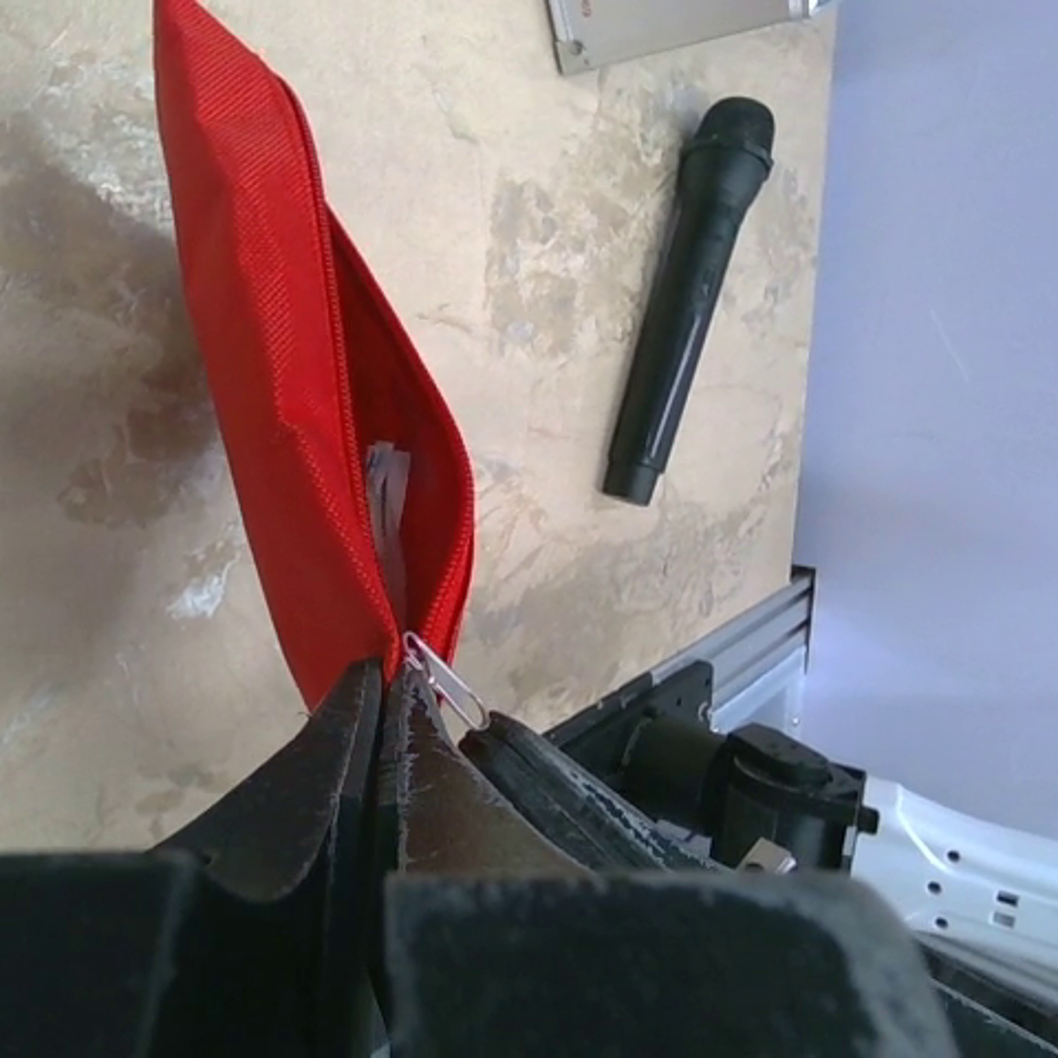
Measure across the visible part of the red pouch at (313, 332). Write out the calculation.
Real size ≈ 4.0 cm
Edges: (205, 361), (390, 313)
Size in pixels = √((390 − 205)² + (361 − 313)²) = 191 px
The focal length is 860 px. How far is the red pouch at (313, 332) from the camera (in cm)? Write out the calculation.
Depth = focal length × real size ÷ size in pixels = 860 × 4.0 ÷ 191 = 18.0 cm
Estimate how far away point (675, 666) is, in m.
0.596
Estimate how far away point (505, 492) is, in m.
0.432
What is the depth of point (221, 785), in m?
0.337
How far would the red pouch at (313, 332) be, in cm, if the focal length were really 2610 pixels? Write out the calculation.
Depth = focal length × real size ÷ size in pixels = 2610 × 4.0 ÷ 191 = 54.7 cm
